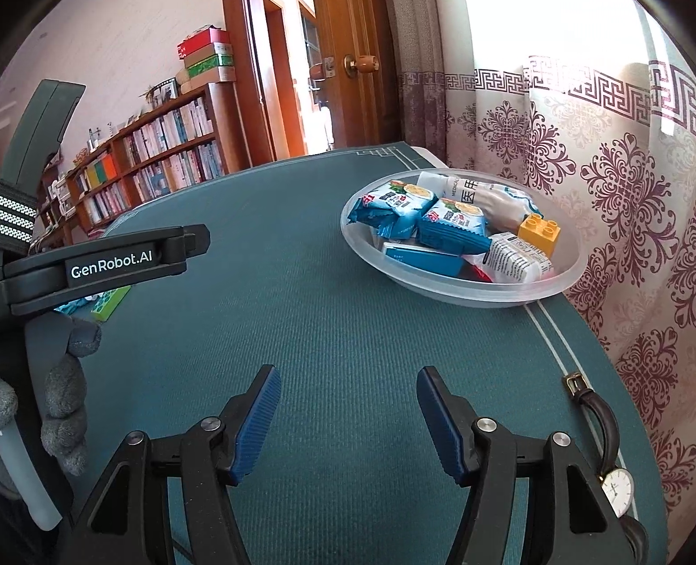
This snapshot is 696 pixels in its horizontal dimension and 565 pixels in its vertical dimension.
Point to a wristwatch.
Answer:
(614, 483)

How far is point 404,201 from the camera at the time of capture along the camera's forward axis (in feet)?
0.644

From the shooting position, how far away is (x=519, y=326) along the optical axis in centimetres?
16.2

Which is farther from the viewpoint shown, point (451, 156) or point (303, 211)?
point (451, 156)

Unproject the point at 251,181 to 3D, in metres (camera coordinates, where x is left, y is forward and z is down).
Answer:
(0.184, 0.481, -0.196)

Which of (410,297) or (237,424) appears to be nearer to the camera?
(237,424)

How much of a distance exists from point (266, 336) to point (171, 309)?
0.121m

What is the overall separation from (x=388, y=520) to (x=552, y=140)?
15.88 inches

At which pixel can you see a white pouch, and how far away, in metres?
(484,198), 0.229 metres

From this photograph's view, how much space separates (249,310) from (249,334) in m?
0.027

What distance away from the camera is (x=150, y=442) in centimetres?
6.0

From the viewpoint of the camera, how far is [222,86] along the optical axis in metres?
0.995

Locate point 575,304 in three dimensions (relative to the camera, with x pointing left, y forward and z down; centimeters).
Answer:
(-37.0, 33.5, 3.0)

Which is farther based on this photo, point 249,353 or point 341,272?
point 341,272

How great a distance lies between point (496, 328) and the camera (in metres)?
0.164

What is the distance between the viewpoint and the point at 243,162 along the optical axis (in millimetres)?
1300

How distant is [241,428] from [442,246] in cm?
16.5

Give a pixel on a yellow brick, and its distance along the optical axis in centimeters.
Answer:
[539, 231], 17.8 centimeters

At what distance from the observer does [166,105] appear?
0.973 m

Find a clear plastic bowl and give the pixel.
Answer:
(565,271)

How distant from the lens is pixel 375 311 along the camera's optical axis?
0.192 m
